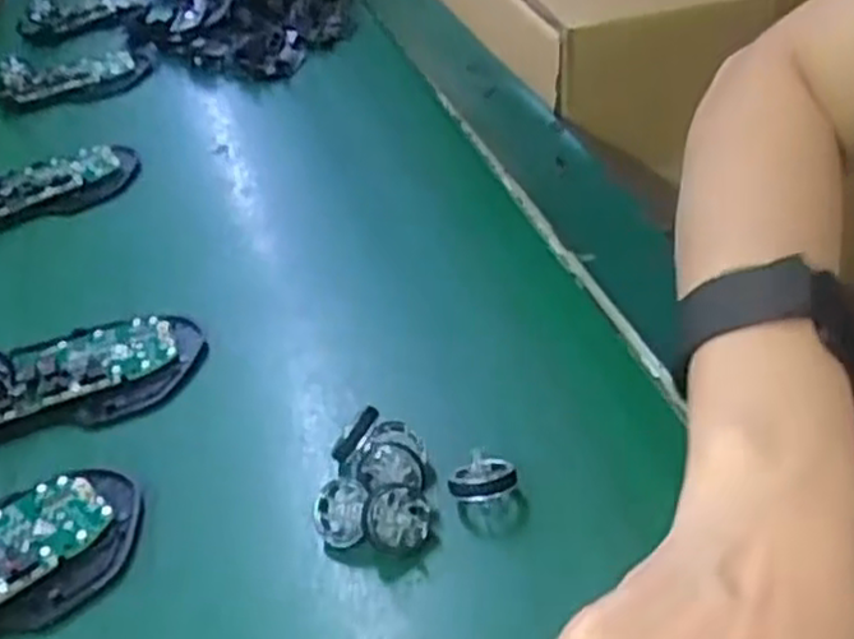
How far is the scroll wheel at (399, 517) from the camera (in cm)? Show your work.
Edge pixels: (364, 521), (434, 521)
True span ≈ 2.6 cm
Apparent span = 434 − 364 = 70 px
Focal length ≈ 910 px
Distance from the camera = focal length × true span ÷ apparent span = 910 × 2.6 ÷ 70 = 33.8 cm
